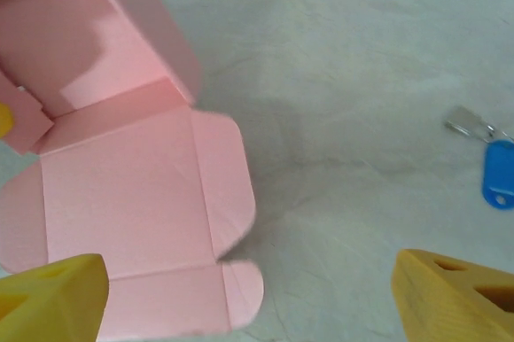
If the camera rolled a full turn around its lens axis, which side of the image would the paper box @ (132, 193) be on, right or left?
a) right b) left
b)

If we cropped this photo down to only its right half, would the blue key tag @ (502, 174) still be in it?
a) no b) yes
b)

